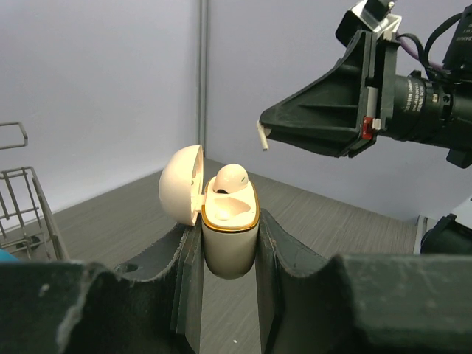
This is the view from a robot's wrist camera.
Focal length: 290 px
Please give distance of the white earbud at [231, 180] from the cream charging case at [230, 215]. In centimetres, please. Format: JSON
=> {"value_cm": 2.1}
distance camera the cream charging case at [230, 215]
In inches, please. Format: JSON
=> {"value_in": 4.4}
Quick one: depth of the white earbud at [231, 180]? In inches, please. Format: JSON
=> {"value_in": 5.0}
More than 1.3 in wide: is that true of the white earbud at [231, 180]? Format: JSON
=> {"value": false}
